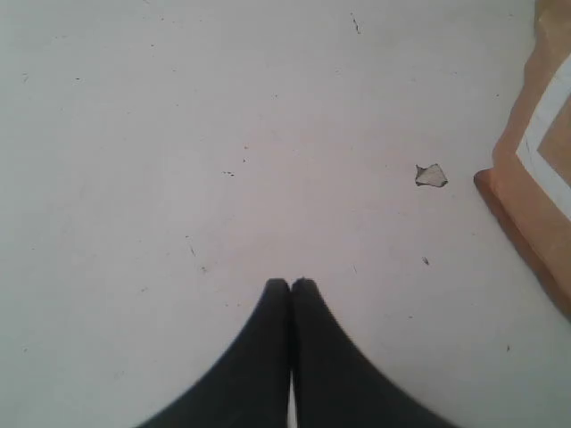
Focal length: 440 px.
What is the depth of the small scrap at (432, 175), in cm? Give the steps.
True size ≈ 1.8 cm
Opposite edges: (416, 174), (445, 176)
Apparent size = √((445 - 416)² + (176 - 174)²) = 29 px
Depth = focal length · true size / apparent size = 440 · 1.8 / 29 = 27.3 cm
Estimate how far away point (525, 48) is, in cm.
36.1
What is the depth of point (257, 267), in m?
0.242
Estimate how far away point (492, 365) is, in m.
0.196
